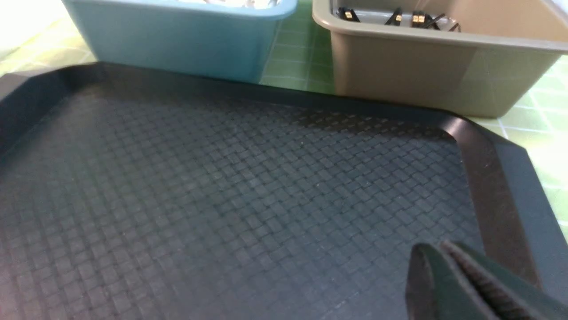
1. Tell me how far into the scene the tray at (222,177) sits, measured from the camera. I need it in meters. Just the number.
0.314
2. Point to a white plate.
No white plate in view
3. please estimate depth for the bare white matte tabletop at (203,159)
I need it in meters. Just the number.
No bare white matte tabletop visible
